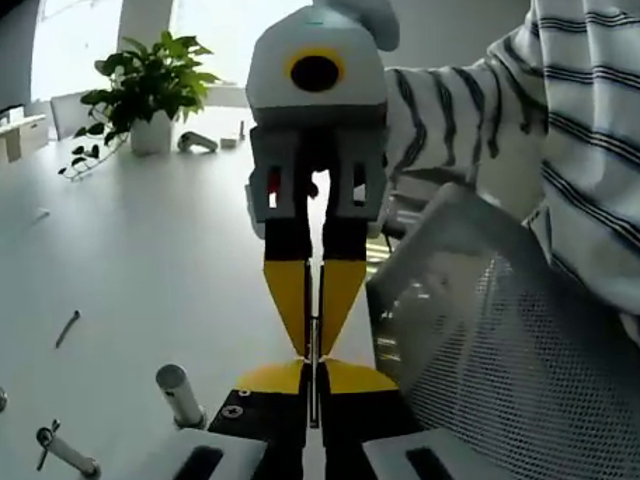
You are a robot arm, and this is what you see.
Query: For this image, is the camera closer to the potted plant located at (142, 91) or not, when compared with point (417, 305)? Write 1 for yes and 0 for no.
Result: 0
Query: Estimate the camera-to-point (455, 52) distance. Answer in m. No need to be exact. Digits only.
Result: 1.84
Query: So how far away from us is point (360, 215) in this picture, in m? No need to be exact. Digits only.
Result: 0.15
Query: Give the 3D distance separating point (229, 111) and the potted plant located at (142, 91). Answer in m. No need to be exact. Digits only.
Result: 1.05
